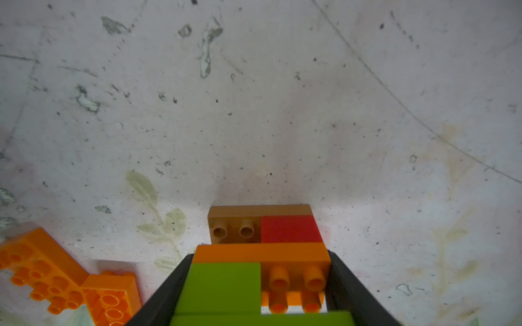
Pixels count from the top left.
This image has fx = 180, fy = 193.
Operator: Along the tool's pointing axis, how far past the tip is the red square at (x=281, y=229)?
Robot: 14 mm.
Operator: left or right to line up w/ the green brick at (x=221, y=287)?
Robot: Left.
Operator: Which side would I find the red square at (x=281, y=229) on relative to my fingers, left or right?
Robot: Right.
